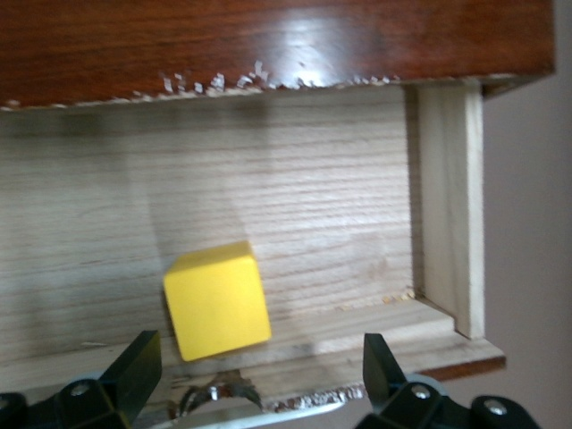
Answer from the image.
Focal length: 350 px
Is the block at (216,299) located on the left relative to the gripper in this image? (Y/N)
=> Y.
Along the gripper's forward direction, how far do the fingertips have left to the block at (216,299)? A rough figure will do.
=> 2 centimeters.
